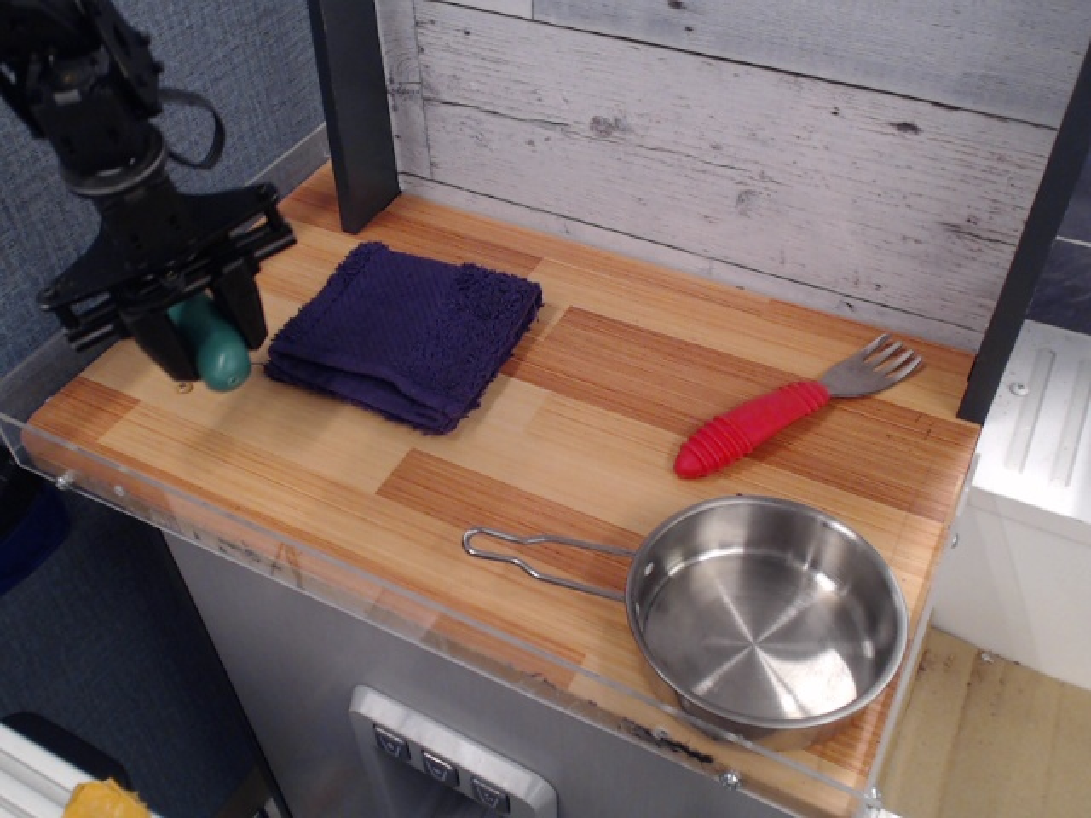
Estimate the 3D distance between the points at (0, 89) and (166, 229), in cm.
7.7
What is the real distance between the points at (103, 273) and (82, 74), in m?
0.084
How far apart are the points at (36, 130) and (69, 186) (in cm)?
2.1
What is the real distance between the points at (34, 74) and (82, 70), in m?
0.017
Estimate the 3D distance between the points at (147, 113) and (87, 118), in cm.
2.2
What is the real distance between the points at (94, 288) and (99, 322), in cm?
2.0
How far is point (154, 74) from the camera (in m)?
0.381
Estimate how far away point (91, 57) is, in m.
0.361
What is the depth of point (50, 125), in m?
0.355
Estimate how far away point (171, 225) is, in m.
0.403
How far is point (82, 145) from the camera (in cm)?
36.4
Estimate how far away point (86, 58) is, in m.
0.360
